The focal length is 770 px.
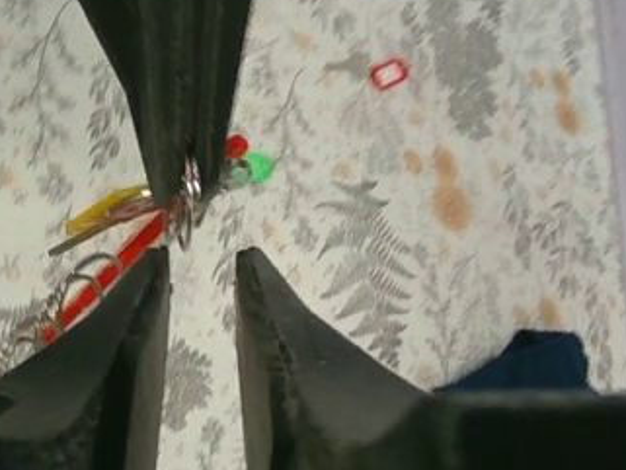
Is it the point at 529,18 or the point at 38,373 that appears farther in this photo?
the point at 529,18

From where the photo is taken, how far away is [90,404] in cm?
7.5

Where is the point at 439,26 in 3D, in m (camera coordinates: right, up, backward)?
(0.123, 0.205, -0.756)

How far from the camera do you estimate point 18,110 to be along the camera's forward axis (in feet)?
1.606

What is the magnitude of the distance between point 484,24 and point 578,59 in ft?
0.476

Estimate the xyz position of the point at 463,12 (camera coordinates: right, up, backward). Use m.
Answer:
(0.151, 0.226, -0.782)

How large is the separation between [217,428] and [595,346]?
41.7 cm

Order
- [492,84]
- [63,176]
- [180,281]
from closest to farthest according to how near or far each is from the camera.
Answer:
[63,176], [180,281], [492,84]

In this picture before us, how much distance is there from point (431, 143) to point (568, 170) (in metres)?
0.188

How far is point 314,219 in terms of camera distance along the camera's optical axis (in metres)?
0.615

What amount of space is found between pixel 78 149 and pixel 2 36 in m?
0.094

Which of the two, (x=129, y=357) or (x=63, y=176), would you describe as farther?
(x=63, y=176)

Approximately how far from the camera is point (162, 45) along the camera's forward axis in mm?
140

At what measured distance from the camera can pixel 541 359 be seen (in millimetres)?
684

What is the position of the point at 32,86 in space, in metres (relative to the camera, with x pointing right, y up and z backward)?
(-0.192, 0.101, -0.499)

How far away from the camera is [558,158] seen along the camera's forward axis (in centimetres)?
81.5

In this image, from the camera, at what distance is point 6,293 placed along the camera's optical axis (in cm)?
46.2

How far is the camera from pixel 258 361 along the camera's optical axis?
0.100 meters

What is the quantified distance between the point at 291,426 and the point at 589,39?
0.921 metres

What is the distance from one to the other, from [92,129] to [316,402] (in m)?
0.475

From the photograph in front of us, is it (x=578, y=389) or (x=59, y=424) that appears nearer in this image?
(x=59, y=424)

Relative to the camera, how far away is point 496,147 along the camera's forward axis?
76.2 centimetres

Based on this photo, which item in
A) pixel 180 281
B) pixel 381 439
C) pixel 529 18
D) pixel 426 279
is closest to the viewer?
pixel 381 439
